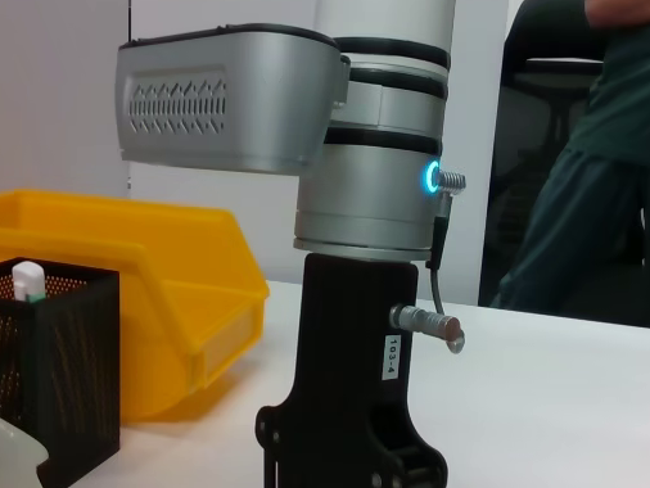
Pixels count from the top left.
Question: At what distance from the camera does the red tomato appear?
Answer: I can't spot any red tomato.

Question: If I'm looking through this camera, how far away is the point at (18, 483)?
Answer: The scene depth at the point at (18, 483) is 33.2 cm.

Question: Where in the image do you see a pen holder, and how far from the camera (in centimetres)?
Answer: (22, 362), 39.2 cm

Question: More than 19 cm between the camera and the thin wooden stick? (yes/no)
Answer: I don't see any thin wooden stick in this image.

